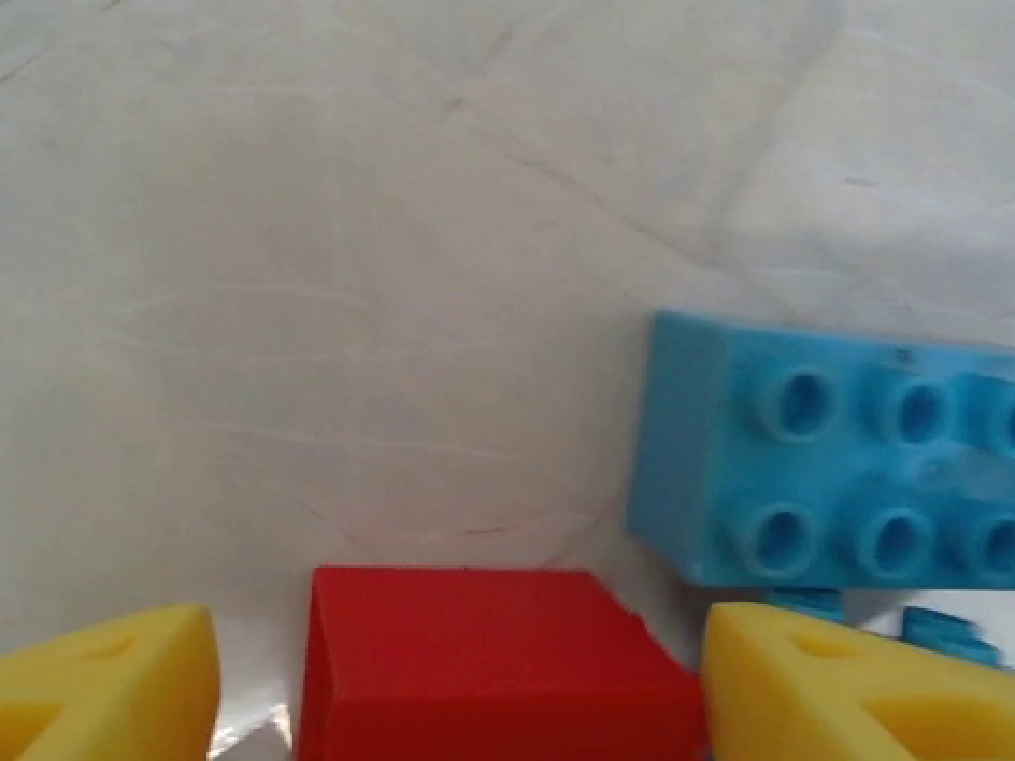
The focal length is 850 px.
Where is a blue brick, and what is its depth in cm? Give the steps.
Position in the image: (811, 461)
Edges: (874, 586), (902, 343)
Apparent size = √((902 − 874)² + (586 − 343)²) = 245 px
True size ≈ 3.0 cm
Depth = focal length × true size ÷ apparent size = 850 × 3.0 ÷ 245 = 10.4 cm
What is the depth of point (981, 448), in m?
0.11
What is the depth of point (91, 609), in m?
0.10
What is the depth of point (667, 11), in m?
0.11
